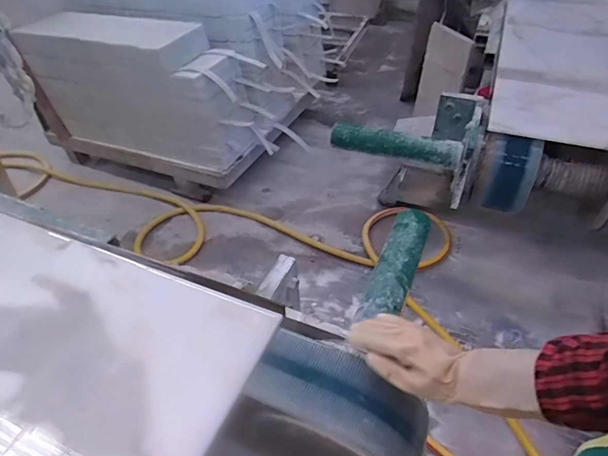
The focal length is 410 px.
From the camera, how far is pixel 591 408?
0.372 metres

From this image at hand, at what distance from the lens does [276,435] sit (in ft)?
2.063

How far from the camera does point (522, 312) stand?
63.73 inches

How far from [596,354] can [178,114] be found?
1.681m

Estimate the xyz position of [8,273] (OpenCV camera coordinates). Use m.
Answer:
(-0.532, 0.082, 0.745)

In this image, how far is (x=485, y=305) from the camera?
5.396 feet

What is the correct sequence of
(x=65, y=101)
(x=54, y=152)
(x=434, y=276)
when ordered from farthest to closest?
(x=54, y=152) > (x=65, y=101) > (x=434, y=276)

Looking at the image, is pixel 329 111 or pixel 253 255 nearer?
pixel 253 255

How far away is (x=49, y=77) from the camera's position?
1.939 meters

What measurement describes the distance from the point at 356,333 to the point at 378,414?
0.116 metres

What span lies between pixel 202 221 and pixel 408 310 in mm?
1000

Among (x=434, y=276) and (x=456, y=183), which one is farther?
(x=434, y=276)

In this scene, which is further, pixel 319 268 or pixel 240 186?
pixel 240 186

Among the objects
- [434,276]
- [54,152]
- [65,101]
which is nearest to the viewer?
[434,276]

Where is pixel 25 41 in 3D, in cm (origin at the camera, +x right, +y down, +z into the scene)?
(-125.6, -83.9, 186.4)

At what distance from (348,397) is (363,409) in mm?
25

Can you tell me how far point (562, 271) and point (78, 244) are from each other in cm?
177.0

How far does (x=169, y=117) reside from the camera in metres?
1.778

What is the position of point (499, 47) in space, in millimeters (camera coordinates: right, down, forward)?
(747, -689, 1573)

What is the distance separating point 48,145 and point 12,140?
0.599 feet

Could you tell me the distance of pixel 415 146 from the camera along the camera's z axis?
124.2 centimetres

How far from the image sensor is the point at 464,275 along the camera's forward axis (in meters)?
1.730

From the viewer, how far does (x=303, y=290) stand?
1.668 meters
